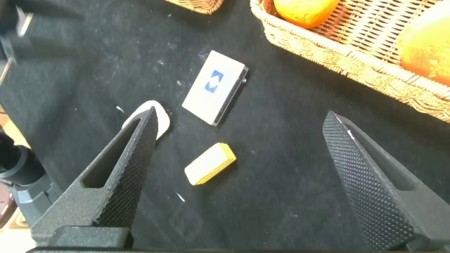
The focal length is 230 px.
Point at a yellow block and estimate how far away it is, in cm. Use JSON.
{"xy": [218, 157], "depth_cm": 30.4}
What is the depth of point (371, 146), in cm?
9.8
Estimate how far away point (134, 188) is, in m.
0.10
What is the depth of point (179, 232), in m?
0.35
